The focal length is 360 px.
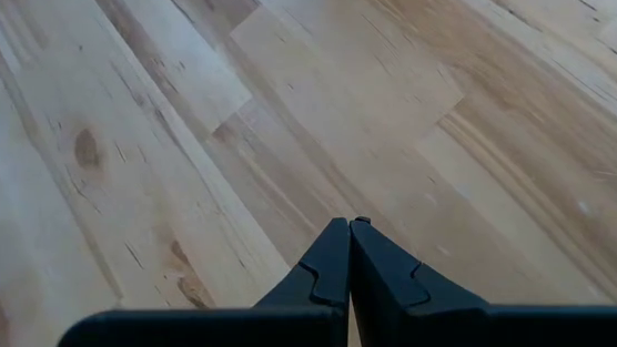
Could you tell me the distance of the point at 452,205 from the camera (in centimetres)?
17.0

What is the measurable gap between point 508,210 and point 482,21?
0.334 ft

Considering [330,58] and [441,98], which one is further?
[330,58]

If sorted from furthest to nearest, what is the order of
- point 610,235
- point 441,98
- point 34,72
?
point 34,72, point 441,98, point 610,235

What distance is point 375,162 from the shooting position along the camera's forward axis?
18.6 centimetres

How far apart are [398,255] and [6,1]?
0.405m

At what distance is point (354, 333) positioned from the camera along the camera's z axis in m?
0.168

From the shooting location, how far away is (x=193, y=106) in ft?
0.751

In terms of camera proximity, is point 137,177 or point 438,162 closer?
point 438,162

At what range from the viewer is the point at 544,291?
5.93 inches

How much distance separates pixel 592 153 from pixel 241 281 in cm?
17.9

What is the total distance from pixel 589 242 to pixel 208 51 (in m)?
0.233

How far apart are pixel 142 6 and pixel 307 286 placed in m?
0.276

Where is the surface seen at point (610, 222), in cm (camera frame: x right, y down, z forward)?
(13.0, 2.1, 15.0)

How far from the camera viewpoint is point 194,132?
0.734ft

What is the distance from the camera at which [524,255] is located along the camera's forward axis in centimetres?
15.6

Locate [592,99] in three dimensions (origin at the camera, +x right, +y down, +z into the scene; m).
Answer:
(0.134, -0.035, 0.164)

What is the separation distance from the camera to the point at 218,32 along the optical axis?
239mm

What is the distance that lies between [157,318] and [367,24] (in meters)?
0.206

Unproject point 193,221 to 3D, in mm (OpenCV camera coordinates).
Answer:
(-65, 27, 208)

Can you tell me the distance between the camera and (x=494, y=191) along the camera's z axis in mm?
166

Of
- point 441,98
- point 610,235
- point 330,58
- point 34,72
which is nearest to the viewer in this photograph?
point 610,235

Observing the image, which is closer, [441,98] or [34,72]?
[441,98]
